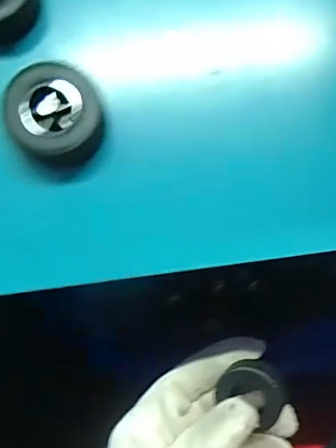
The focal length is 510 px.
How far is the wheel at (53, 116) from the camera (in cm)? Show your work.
Opposite edges: (53, 61), (53, 169)
Real size ~ 4.3 cm
Size in pixels = 169 - 61 = 108 px
Depth = focal length * real size / size in pixels = 510 * 4.3 / 108 = 20.3 cm
